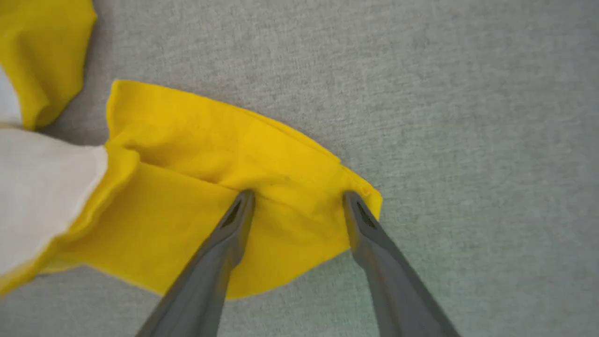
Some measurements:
Seen from the camera, the spot at [483, 16] lies at a depth of four inches.
The photo places the spot at [129, 40] at a depth of four inches.
Seen from the camera, the spot at [376, 270] lies at a depth of three inches.
